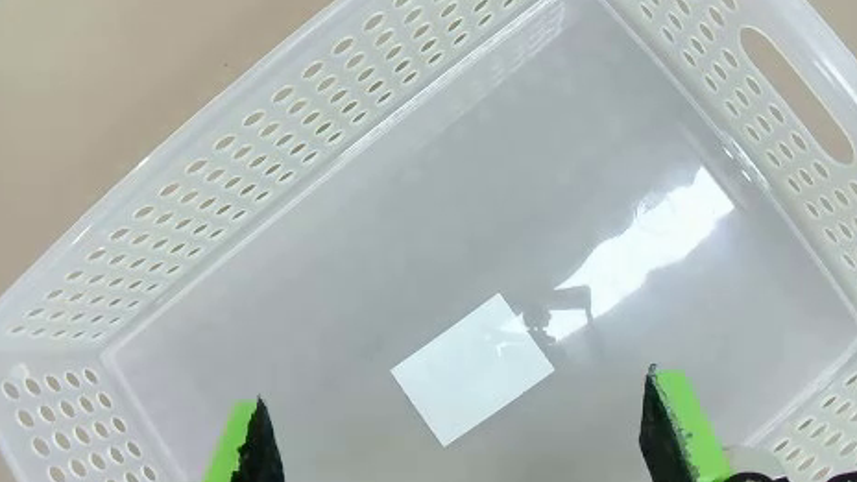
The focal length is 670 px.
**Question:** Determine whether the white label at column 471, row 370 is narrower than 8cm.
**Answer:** yep

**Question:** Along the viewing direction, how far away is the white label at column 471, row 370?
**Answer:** Around 246mm.

